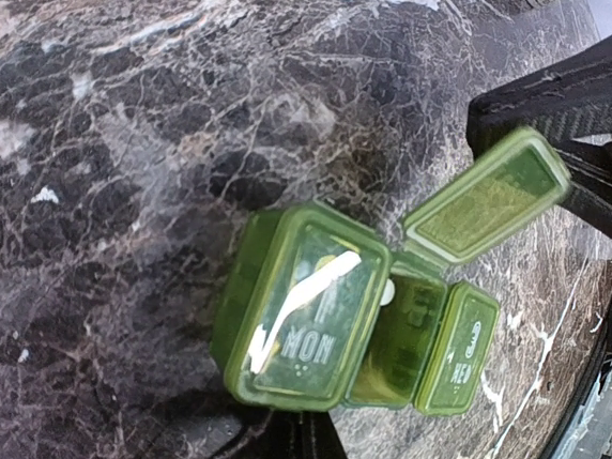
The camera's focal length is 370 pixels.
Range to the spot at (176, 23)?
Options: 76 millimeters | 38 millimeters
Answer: 76 millimeters
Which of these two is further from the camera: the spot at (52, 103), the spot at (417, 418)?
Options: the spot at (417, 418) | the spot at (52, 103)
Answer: the spot at (417, 418)
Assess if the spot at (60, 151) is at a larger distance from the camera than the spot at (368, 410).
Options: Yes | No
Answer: No
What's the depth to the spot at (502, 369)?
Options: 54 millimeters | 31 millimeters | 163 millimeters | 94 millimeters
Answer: 163 millimeters
